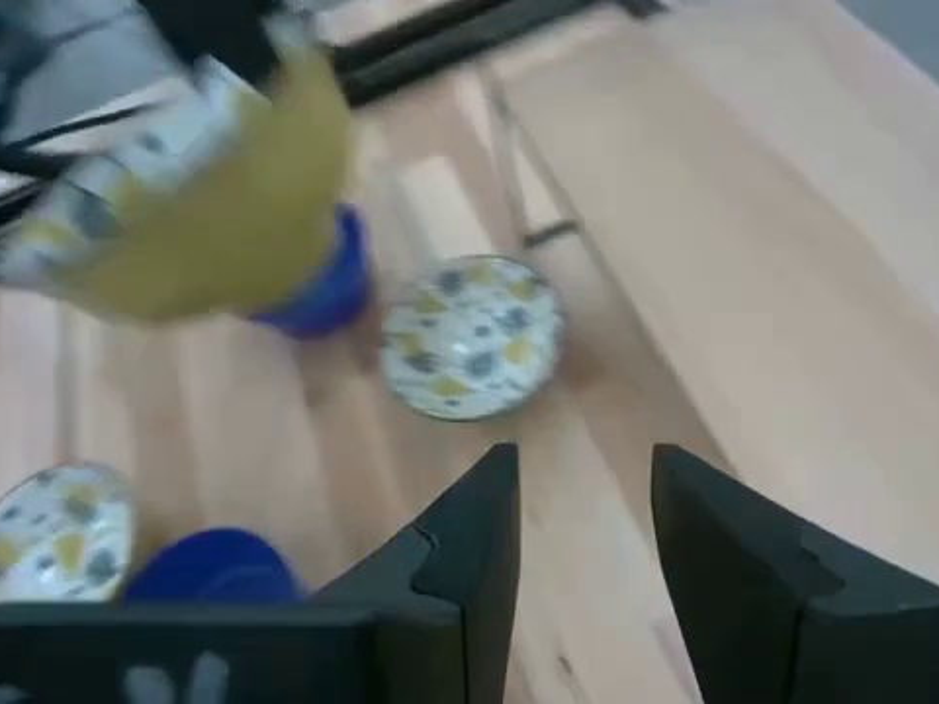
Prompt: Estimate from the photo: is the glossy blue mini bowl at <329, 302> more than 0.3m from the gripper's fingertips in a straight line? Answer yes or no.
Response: yes

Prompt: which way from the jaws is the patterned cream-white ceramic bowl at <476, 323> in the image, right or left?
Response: left

